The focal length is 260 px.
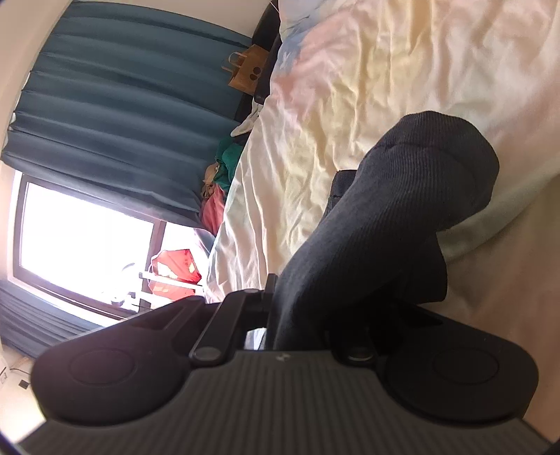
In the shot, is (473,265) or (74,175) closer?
(473,265)

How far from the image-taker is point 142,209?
138.4 cm

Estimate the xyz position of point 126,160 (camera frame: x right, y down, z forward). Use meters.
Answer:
(-1.022, -0.360, 1.428)

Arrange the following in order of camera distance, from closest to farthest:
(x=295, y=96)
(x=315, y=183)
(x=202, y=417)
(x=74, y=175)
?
(x=202, y=417) → (x=315, y=183) → (x=295, y=96) → (x=74, y=175)

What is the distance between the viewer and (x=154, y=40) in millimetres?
1357

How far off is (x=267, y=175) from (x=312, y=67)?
0.246m

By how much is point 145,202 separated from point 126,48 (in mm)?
1142

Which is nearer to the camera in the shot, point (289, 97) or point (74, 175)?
point (289, 97)

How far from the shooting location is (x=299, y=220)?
36.6cm

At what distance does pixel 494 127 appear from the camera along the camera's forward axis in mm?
124

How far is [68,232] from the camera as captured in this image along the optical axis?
4.953 feet

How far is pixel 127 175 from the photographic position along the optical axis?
4.610ft

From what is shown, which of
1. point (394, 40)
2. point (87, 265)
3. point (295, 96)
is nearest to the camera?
point (394, 40)

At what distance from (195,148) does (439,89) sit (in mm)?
1616

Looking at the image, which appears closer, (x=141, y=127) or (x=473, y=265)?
(x=473, y=265)

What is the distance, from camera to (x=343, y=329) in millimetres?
67

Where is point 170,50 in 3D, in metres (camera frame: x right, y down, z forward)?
(-0.800, -1.155, 1.419)

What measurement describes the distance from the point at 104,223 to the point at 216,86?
1.284 meters

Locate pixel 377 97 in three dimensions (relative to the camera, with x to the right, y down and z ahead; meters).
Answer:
(0.108, -0.141, 0.273)

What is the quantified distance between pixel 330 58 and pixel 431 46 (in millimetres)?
253

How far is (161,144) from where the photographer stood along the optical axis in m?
1.505

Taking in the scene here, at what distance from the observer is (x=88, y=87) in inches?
48.65

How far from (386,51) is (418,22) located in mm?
66
